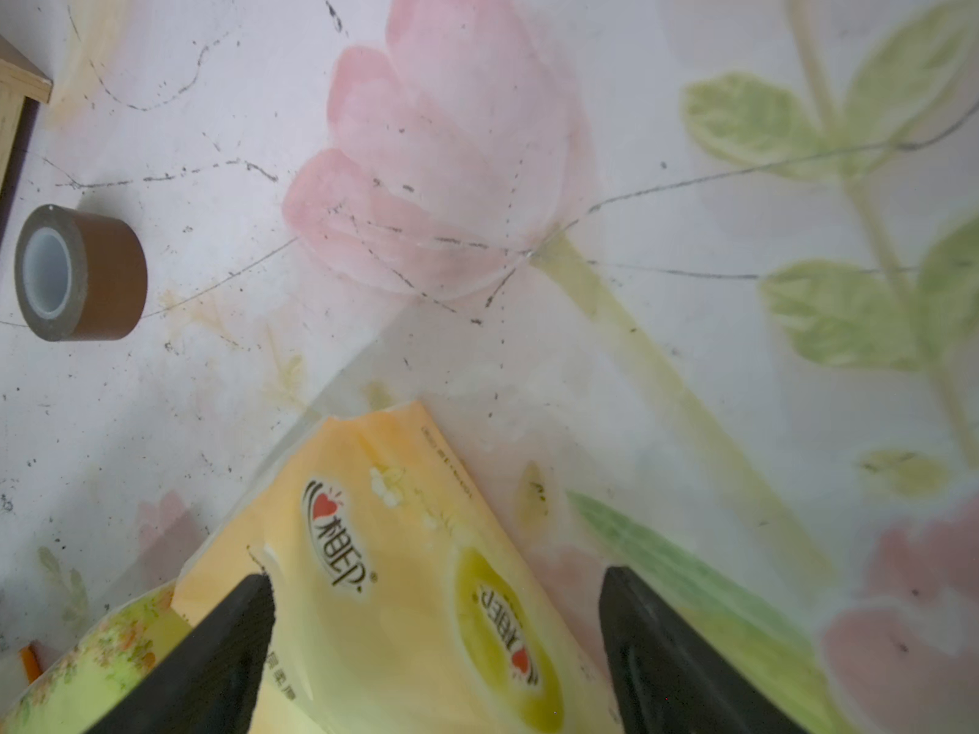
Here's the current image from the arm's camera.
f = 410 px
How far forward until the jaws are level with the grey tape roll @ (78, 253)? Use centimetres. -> 10.9
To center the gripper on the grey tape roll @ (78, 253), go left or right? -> left
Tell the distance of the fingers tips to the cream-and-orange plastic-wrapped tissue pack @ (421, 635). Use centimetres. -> 1.0
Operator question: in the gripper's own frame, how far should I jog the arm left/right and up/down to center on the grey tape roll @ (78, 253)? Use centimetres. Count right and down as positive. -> -15.1, -4.8
